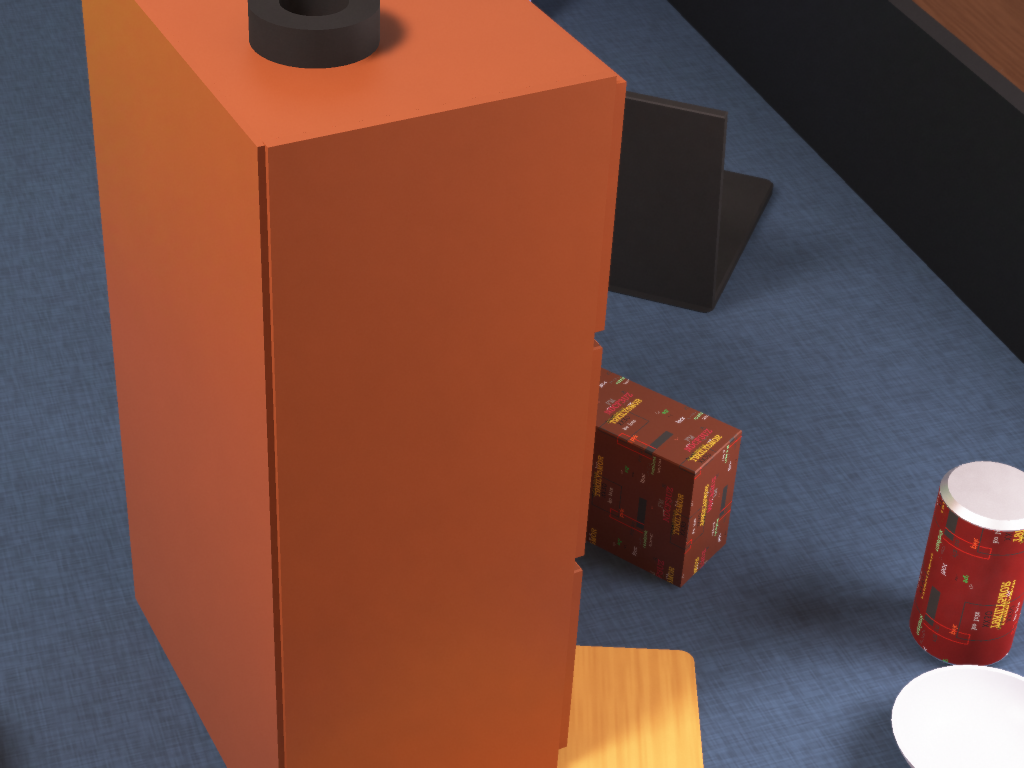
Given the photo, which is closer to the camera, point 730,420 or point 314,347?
point 314,347

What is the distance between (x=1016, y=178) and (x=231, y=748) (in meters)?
0.756

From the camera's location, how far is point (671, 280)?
5.060 feet

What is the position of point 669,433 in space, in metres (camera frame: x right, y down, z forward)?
(0.102, 0.032, 1.262)

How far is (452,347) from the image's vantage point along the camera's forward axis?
36.33 inches

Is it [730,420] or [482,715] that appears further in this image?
[730,420]

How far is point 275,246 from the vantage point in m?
0.841

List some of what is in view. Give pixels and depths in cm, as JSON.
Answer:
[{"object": "can", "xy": [972, 566], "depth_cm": 118.7}]

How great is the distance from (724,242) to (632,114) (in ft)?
0.741

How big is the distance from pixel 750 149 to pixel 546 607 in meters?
0.822

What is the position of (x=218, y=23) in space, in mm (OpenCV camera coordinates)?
(-137, -168, 906)

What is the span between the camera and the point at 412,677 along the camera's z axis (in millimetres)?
1038

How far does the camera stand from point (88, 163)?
170.6 centimetres

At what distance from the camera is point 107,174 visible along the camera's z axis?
1049 millimetres

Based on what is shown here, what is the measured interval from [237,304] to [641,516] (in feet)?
1.497

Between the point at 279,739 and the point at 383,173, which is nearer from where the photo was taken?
the point at 383,173

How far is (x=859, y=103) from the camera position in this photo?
169.3 centimetres

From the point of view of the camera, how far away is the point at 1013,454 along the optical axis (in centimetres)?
142.4
